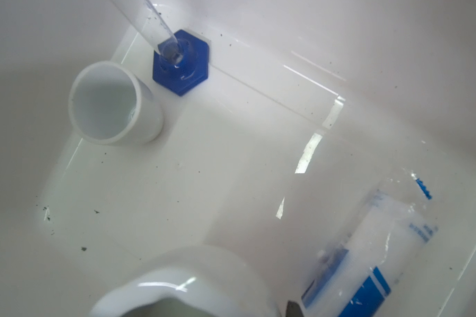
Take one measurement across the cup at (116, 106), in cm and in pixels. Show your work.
Real size ≈ 4.4 cm
Endpoints: (116, 63), (116, 145)
Apparent size = 145 − 63 = 82 px
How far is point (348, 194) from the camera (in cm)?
14.8
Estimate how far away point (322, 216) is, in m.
0.150
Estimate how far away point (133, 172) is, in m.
0.166
